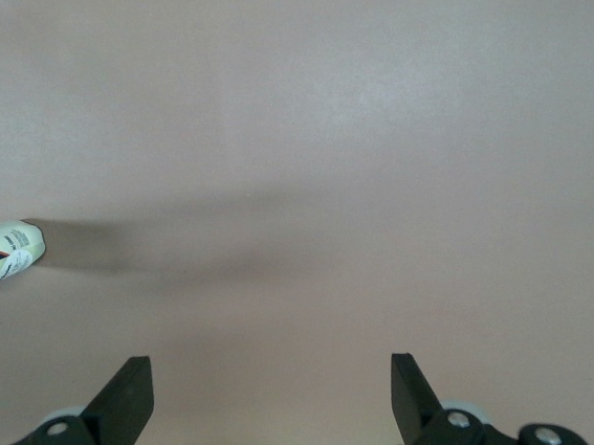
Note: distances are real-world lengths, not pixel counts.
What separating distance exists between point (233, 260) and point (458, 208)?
1.126ft

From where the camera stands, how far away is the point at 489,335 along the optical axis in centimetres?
63.3

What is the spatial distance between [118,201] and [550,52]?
25.50 inches

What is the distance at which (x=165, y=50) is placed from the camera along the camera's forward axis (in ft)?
1.825

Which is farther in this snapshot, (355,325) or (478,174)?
(355,325)

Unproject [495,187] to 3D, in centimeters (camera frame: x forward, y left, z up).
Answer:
(58.5, -28.8, 5.1)

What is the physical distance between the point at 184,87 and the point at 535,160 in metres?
0.512

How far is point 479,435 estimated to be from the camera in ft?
0.330

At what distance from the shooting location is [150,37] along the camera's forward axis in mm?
553

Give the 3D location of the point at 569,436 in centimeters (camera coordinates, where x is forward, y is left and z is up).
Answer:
(9.5, -6.4, -5.0)

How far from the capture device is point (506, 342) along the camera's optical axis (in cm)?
63.5

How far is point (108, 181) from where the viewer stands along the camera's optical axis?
59.6 centimetres

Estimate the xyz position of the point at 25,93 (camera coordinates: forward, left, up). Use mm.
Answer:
(572, 388, 184)

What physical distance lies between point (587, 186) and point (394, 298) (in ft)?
1.062

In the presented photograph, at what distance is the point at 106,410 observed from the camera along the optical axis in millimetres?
118

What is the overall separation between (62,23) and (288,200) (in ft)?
1.307

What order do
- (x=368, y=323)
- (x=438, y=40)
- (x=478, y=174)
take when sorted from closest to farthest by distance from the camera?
1. (x=438, y=40)
2. (x=478, y=174)
3. (x=368, y=323)

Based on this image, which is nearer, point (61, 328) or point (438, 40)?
point (438, 40)

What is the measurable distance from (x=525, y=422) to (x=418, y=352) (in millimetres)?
221

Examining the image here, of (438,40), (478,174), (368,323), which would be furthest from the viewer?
(368,323)

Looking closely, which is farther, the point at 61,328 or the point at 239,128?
the point at 61,328

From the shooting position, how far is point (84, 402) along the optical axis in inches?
26.46

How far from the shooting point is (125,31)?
55.2 centimetres
